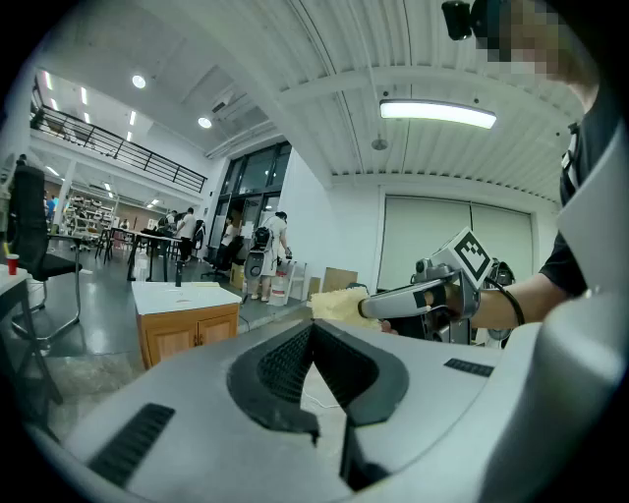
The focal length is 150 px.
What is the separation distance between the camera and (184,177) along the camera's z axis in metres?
4.575

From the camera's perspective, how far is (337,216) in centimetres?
291.8

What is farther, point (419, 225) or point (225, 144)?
point (225, 144)

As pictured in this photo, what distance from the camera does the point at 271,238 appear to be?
2239 millimetres

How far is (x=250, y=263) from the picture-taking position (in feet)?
6.868

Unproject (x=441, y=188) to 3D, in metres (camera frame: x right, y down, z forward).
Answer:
(2.375, -1.093, 2.121)

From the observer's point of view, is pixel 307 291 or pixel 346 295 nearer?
pixel 346 295

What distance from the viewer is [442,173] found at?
2032mm

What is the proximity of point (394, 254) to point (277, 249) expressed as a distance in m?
2.085

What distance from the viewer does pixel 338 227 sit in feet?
9.442

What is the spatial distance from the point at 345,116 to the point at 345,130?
0.781 ft

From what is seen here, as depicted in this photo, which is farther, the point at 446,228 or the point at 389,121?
the point at 446,228

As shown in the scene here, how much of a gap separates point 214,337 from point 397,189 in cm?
328.1

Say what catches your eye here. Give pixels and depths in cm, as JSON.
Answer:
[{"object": "sponge", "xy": [334, 303], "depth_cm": 16.7}]

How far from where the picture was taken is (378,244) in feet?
8.333

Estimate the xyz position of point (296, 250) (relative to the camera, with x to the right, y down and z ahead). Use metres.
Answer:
(-0.354, 0.059, 3.158)

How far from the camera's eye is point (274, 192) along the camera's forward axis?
4027mm

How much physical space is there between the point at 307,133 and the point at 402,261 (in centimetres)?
263.9
